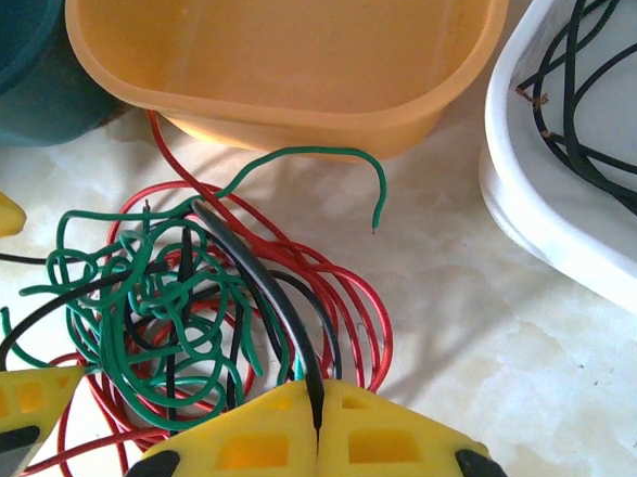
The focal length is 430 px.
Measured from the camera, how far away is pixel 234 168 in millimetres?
212

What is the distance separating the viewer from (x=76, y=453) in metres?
0.183

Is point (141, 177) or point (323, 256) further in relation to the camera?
point (141, 177)

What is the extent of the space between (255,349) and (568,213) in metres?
0.151

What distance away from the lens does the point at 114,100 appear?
0.220m

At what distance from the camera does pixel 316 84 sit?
21.2 centimetres

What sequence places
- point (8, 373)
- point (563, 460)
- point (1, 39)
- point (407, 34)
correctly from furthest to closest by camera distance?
point (1, 39)
point (407, 34)
point (563, 460)
point (8, 373)

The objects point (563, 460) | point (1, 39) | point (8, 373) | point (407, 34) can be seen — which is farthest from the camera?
point (1, 39)

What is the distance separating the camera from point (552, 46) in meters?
0.195

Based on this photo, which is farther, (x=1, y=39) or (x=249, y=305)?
(x=1, y=39)

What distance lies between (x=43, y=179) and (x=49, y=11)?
9.4 cm

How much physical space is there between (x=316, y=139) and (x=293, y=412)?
0.378ft

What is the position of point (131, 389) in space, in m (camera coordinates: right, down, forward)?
(-0.076, 0.062, 0.170)

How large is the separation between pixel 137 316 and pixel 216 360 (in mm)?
43

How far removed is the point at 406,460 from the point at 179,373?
14.8 centimetres

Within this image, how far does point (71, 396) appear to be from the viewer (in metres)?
0.148

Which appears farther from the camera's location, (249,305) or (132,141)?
(132,141)

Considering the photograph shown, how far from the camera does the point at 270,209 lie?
206 millimetres

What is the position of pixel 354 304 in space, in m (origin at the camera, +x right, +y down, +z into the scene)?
(0.016, 0.029, 0.189)

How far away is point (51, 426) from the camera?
0.440 feet

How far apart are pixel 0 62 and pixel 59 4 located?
113 mm

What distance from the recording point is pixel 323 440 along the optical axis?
6.6 cm

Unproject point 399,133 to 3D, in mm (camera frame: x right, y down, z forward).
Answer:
(31, -39, 162)
